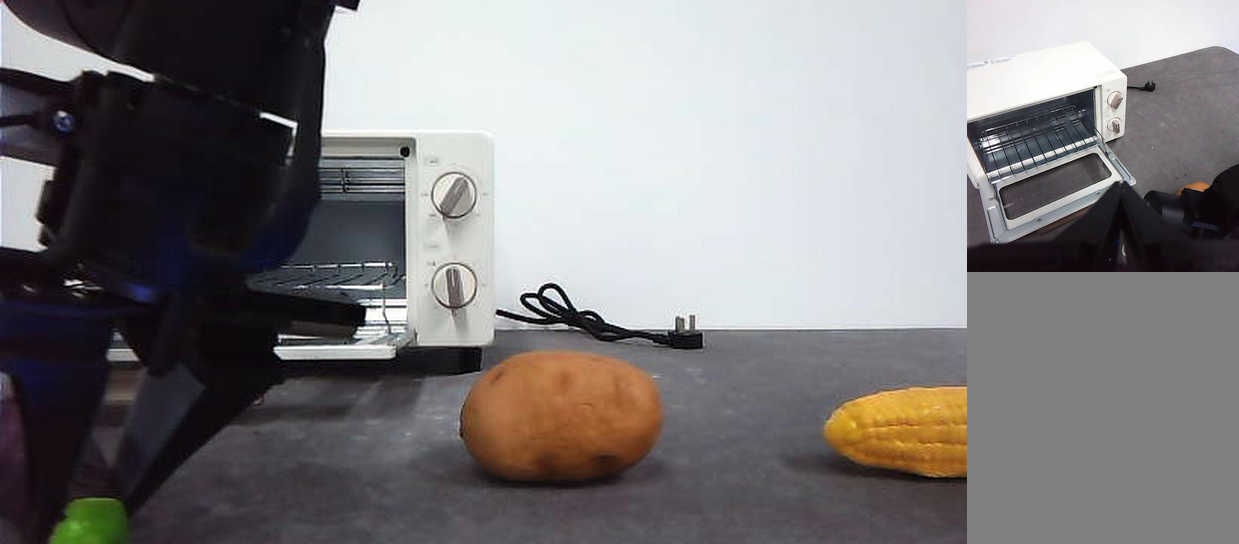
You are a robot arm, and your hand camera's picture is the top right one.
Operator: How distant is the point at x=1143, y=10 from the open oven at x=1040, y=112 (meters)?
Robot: approximately 0.517 meters
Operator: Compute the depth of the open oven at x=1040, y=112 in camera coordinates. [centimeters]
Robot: approximately 72.6 centimeters
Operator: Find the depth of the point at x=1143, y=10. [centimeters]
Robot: approximately 91.5 centimeters
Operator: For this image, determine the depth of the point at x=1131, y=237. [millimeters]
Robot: approximately 92 millimeters
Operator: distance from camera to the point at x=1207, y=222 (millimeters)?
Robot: approximately 356 millimeters
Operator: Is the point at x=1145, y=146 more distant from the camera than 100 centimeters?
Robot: nope
